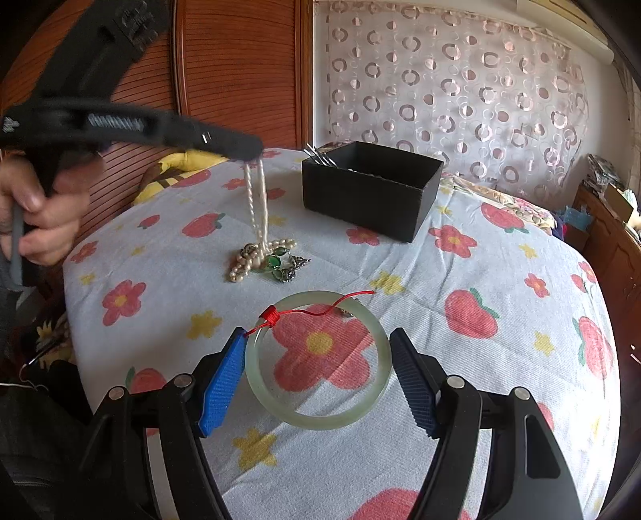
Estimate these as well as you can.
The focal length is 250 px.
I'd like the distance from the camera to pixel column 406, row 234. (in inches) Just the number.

8.6

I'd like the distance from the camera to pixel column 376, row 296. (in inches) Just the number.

7.0

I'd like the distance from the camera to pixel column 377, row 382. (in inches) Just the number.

4.1

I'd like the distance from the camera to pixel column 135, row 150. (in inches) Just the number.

23.3

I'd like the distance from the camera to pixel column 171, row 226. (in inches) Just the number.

10.1

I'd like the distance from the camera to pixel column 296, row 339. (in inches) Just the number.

5.9

